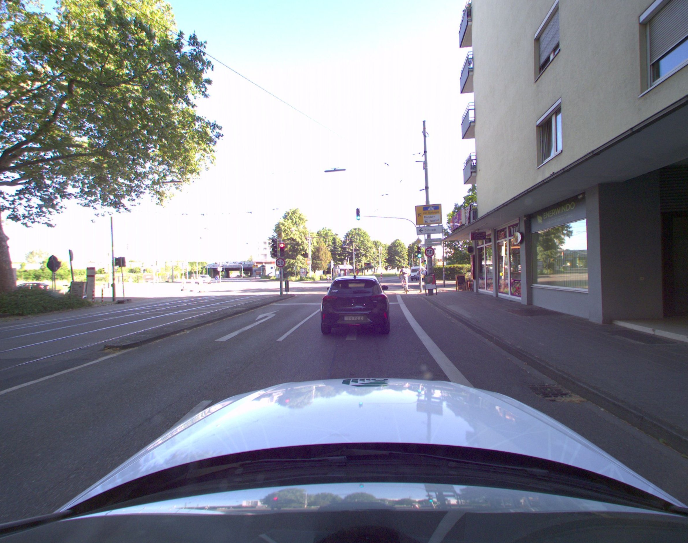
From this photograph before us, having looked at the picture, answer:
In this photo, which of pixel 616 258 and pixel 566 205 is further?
pixel 566 205

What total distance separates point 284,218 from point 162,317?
174 feet

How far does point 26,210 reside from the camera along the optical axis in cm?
1841

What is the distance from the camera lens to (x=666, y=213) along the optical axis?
599 centimetres

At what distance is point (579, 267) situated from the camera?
306 inches

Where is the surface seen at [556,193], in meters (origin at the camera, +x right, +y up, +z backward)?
(5.39, 1.96, -6.79)

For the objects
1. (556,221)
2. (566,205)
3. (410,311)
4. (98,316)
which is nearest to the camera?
(566,205)

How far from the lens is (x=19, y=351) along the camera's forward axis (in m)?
6.22

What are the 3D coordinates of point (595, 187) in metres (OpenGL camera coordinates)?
(5.78, 1.91, -6.09)

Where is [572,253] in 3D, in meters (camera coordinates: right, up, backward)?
(6.91, 0.52, -8.07)

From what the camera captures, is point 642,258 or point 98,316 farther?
point 98,316

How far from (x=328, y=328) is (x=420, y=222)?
1174 centimetres

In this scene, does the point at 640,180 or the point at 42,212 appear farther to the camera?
the point at 42,212

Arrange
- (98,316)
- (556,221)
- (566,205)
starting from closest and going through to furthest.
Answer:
(566,205) < (556,221) < (98,316)

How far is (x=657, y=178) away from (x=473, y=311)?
17.2 feet

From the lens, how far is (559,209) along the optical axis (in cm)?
768

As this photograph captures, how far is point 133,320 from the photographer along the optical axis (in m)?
10.0

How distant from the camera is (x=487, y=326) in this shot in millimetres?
6571

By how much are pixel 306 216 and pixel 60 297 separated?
47.5 m

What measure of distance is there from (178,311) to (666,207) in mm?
15968

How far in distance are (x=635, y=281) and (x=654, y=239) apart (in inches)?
39.6

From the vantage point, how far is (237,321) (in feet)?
30.2

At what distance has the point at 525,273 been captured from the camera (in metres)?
9.64
